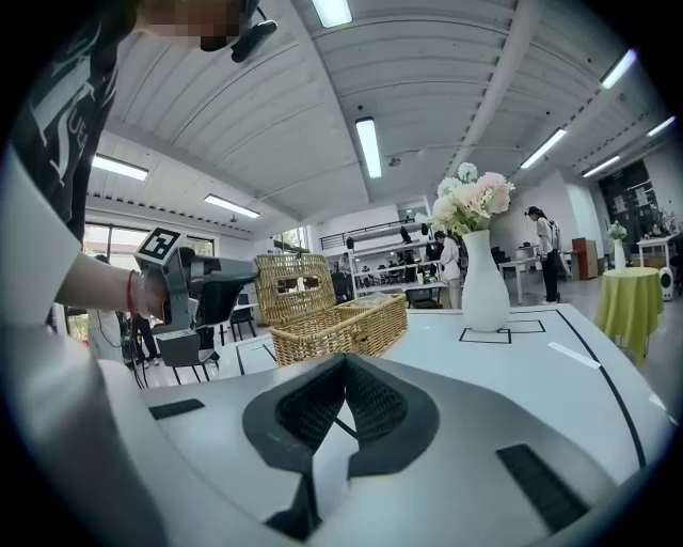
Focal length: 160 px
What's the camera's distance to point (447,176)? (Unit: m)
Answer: Depth: 2.888 metres.
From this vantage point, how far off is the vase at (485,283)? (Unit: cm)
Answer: Its depth is about 25.4 centimetres.
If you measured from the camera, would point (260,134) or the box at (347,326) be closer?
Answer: The box at (347,326).
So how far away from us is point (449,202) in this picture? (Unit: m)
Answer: Close to 0.248 metres.
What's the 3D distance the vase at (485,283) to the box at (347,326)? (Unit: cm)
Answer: Just about 27.7 centimetres.
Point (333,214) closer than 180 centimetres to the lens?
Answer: no
